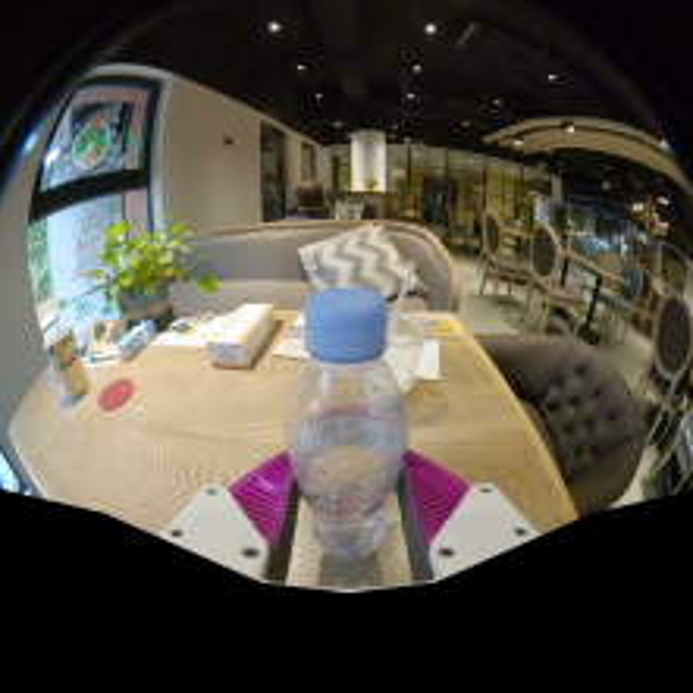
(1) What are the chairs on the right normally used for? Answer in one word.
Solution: Sitting
(2) depth check: the point at (243, 333) beyond the wooden table at (186, 434)? Return a boolean.
Solution: True
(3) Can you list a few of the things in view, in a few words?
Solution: Bottle, table, plant, pillow, chairs
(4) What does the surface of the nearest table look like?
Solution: Light brown wood grain
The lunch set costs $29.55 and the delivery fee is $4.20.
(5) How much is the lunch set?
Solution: $29.55
